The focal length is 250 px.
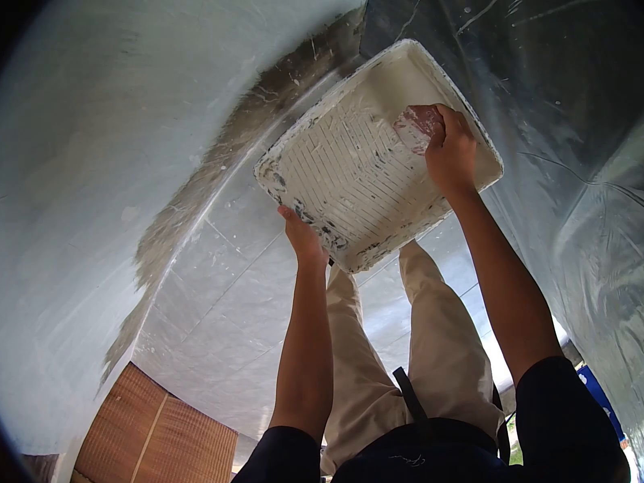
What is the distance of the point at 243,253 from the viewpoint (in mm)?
1060

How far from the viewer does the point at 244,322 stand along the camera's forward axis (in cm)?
124.4

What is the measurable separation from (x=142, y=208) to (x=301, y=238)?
34.3 cm

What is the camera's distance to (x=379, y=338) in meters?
1.220

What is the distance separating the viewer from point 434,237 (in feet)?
3.051

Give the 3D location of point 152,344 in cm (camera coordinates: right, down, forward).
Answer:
(-134.3, 78.5, 149.0)

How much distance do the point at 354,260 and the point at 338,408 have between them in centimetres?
31.0

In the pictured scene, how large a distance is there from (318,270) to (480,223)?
0.854ft

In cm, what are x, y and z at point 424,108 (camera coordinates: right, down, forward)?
(14.5, -19.5, 30.1)

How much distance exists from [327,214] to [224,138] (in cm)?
33.6

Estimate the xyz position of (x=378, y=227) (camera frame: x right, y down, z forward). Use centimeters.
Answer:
(10.6, -2.7, 45.7)

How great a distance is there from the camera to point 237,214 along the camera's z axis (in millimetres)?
986

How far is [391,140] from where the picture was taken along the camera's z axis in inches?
15.59

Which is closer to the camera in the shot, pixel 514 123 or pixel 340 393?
pixel 514 123

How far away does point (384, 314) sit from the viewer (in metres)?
1.137

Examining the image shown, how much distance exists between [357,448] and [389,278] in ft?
2.523

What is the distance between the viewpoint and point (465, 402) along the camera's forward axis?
1.058ft

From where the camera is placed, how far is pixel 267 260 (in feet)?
3.460

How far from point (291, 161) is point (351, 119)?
12.9 centimetres

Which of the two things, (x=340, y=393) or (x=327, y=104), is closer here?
(x=327, y=104)
